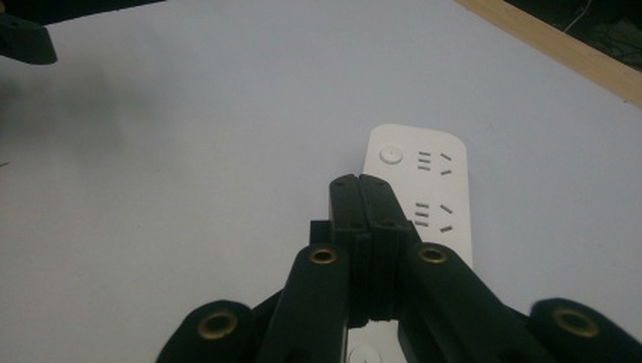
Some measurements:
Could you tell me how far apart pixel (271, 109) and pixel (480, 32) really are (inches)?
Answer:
10.7in
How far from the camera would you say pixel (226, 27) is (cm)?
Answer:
38.1cm
